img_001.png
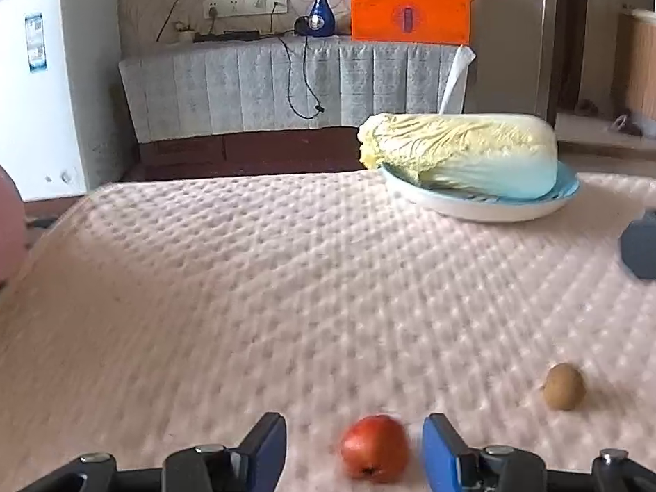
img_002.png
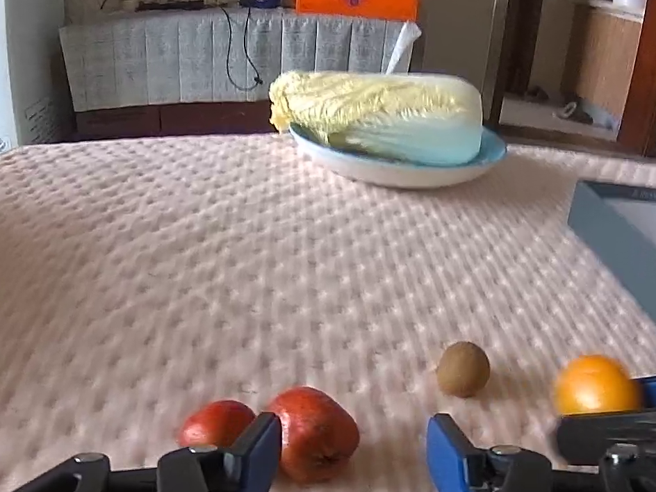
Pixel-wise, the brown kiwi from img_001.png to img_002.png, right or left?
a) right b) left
b)
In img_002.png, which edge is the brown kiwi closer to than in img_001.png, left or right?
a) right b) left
b)
